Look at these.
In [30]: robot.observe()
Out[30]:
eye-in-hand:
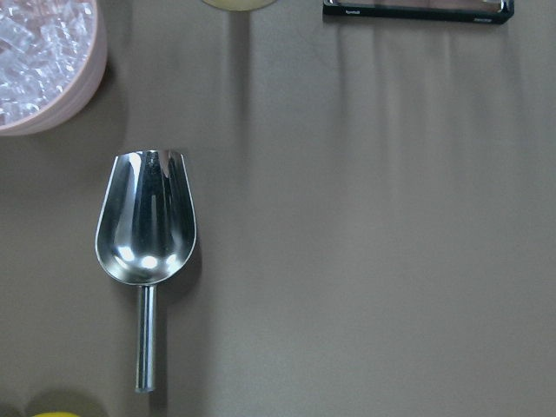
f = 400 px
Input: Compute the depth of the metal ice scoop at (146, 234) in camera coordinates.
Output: Somewhere near 40 centimeters.
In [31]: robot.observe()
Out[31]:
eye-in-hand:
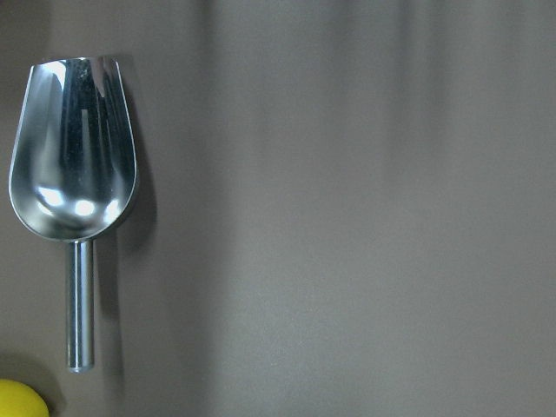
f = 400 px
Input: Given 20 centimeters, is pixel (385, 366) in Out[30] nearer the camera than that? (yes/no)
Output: no
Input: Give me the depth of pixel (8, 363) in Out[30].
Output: Its depth is about 41 centimeters.
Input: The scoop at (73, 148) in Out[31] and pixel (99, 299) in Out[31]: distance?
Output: It's about 13 centimeters.
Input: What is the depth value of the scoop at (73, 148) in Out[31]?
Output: 31 centimeters.
